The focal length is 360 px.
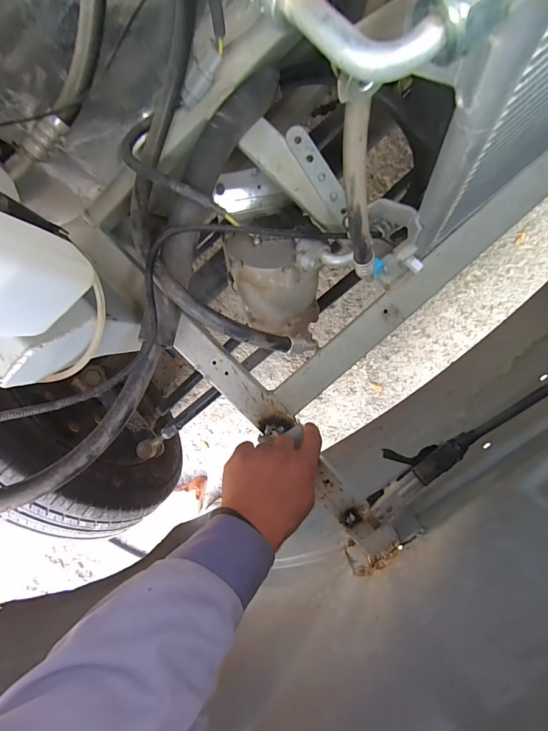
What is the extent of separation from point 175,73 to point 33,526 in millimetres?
581

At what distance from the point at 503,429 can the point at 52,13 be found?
24.40 inches

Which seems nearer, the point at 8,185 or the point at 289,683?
the point at 8,185

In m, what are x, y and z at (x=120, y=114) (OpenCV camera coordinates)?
(-0.163, -0.267, 0.386)

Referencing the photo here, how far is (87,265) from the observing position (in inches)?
10.50

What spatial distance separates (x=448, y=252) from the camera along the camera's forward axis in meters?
0.415

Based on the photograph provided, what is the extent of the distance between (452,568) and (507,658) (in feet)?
0.356

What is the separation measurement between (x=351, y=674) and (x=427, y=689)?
0.079 metres

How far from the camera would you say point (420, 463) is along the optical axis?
0.435m

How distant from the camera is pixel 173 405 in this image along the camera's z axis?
693mm

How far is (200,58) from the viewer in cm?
37.5

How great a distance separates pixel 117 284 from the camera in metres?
0.448

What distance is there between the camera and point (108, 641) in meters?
0.236

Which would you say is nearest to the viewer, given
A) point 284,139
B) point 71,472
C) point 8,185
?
point 8,185

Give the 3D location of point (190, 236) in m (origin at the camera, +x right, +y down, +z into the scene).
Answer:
(-0.091, -0.141, 0.397)

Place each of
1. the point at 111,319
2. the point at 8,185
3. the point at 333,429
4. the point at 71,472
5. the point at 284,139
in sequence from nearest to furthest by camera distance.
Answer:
1. the point at 8,185
2. the point at 71,472
3. the point at 111,319
4. the point at 284,139
5. the point at 333,429

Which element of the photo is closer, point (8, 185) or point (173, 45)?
point (8, 185)

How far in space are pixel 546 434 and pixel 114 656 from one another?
487 mm

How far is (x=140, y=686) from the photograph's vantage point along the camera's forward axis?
0.729ft

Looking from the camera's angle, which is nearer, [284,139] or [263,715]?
[263,715]

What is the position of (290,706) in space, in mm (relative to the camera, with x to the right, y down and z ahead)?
(15, 306, 326)

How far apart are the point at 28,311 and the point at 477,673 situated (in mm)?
408

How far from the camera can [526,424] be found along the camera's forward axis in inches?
18.50
